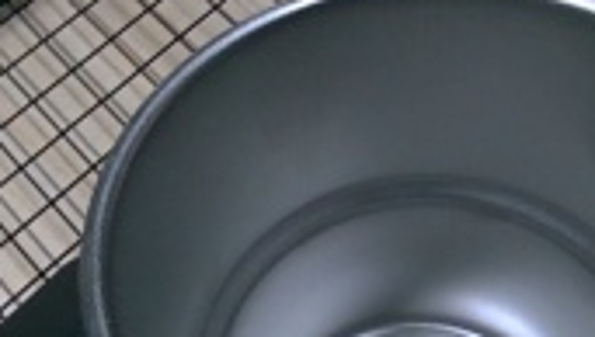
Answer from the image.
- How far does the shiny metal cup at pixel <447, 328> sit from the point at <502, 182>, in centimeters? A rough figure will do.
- 3 cm.
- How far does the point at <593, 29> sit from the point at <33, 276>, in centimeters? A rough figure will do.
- 15 cm.
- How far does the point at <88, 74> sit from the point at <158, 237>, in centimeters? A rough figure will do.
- 14 cm.
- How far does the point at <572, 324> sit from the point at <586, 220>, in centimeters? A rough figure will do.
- 2 cm.
